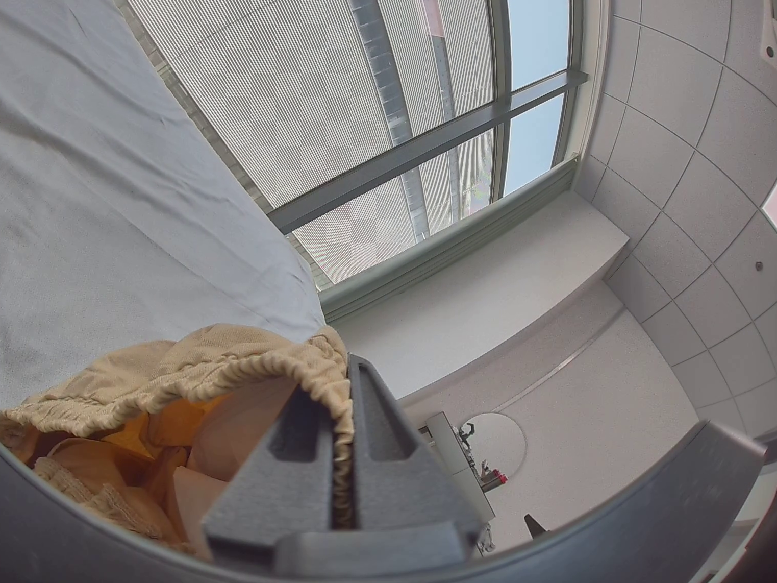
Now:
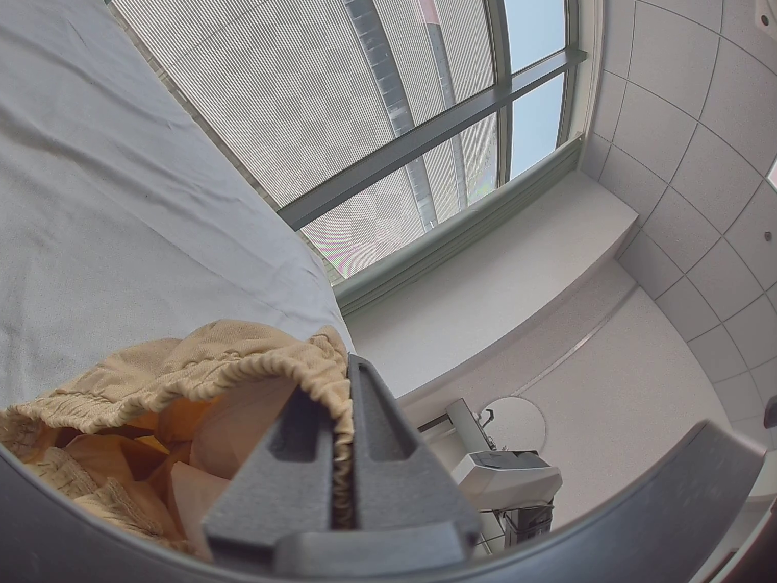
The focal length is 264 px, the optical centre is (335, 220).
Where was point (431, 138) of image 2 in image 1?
[428, 150]
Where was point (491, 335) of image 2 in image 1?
[475, 350]
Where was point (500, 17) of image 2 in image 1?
[504, 34]
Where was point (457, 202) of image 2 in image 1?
[450, 215]
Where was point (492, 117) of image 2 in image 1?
[490, 132]
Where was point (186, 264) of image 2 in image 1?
[167, 263]
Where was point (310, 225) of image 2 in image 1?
[300, 230]
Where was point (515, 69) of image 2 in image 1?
[515, 87]
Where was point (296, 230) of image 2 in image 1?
[285, 234]
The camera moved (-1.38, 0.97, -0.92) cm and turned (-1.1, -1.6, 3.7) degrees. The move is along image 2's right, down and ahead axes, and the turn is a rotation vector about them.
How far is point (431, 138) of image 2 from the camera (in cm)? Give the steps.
Match in image 1: (428, 150)
Lens distortion: small
Corrected for the turn = (428, 150) rotated by (1.1, 1.6, -3.7) degrees = (432, 138)
Shift in x = 432 - 431 = 1 px, too small to triangulate
Depth ≈ 144.5 cm
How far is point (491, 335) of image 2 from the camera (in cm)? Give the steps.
Match in image 1: (475, 350)
Lens distortion: too large to triangulate
Depth ≈ 168.5 cm
